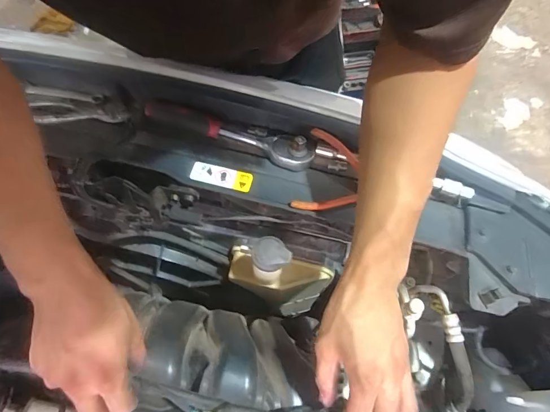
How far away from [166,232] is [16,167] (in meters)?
0.255

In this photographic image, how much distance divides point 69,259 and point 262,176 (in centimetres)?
25.2

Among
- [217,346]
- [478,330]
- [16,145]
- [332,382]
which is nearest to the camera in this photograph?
[16,145]

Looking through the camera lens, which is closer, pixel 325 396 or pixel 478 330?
pixel 325 396

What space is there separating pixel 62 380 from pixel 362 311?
26.6 cm

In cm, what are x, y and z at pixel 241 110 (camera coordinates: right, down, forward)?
(-4.5, -12.7, 50.6)

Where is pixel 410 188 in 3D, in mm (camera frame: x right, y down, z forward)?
(127, -17, 353)

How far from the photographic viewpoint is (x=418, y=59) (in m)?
0.330

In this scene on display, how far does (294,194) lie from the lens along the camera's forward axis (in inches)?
19.45

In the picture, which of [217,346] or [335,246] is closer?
[217,346]

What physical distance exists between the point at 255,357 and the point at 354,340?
0.168 meters

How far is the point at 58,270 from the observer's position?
0.312 m

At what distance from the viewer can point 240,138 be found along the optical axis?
501mm

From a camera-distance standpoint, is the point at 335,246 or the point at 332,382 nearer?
the point at 332,382

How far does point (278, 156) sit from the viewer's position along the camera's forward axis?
489mm

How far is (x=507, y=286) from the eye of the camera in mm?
449

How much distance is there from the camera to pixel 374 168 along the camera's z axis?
36.2 cm

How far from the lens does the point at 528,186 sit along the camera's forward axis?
1.650 feet

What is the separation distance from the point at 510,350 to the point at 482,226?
10.58 inches

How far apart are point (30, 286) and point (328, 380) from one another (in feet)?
0.912

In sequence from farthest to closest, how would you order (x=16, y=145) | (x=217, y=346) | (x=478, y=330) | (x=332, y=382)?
(x=478, y=330), (x=217, y=346), (x=332, y=382), (x=16, y=145)

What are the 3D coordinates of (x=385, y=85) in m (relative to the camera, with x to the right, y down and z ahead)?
(0.103, -0.113, 0.354)

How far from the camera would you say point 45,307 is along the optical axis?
0.321 meters
